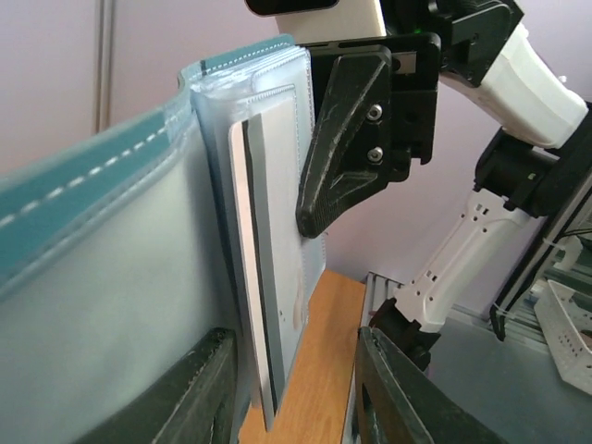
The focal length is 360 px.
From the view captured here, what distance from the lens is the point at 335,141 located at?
0.133m

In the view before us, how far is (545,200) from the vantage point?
15.84 inches

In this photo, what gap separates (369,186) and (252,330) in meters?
0.099

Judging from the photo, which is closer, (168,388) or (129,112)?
(168,388)

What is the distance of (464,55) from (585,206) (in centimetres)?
58.3

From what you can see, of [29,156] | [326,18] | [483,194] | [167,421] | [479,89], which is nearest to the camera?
[167,421]

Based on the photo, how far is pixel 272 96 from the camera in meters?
0.096

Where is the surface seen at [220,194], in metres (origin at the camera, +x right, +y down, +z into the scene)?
(-0.017, -0.006, 0.087)

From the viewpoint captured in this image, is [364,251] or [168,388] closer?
[168,388]

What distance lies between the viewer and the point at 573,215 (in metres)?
0.661

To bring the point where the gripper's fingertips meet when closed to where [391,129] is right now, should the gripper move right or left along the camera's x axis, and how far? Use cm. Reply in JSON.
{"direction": "right", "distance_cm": 4.9}

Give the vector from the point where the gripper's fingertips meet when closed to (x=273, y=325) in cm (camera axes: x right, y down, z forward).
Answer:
(-0.6, -0.4, 0.7)

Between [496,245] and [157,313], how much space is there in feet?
1.491

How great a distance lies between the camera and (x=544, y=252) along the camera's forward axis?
2.305ft

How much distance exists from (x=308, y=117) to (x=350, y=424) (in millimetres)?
490

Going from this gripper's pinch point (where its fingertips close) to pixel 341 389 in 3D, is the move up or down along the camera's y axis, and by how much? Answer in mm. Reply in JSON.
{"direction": "down", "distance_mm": 222}

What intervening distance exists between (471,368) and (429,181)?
0.359 meters

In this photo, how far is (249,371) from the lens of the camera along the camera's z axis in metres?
0.104

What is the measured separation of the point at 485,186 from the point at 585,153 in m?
0.101

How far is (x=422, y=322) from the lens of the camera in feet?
1.533

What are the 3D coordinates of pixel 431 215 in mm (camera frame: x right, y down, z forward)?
(290, -9, 758)

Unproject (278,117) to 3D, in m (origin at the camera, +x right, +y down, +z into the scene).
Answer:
(-0.004, -0.028, 0.100)

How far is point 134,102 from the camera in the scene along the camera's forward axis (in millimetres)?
829

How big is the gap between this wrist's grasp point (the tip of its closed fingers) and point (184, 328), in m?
0.030

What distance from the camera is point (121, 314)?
0.066 m

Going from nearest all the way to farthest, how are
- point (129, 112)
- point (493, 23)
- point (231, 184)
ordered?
1. point (231, 184)
2. point (493, 23)
3. point (129, 112)
